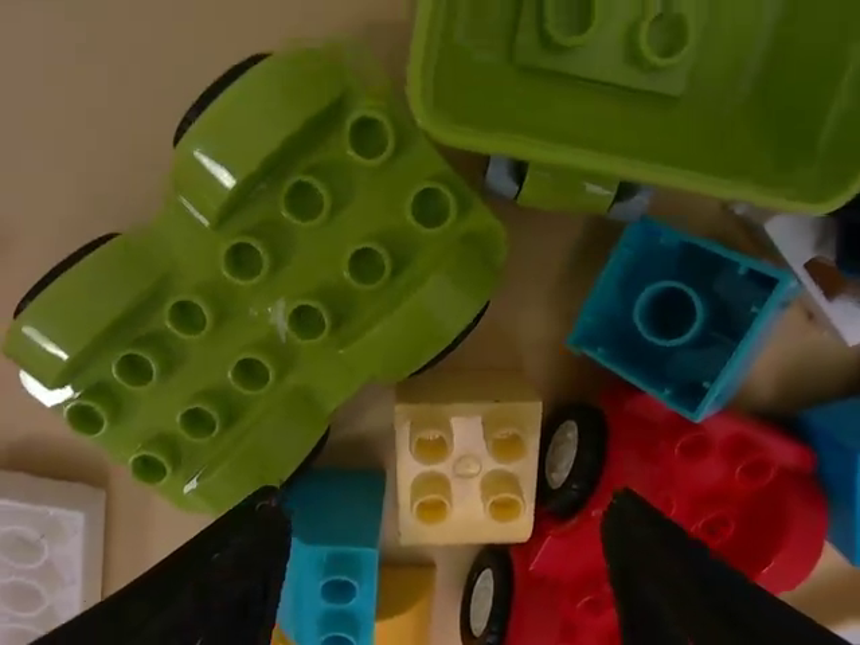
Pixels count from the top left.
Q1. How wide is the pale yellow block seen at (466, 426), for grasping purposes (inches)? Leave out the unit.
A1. 1.2

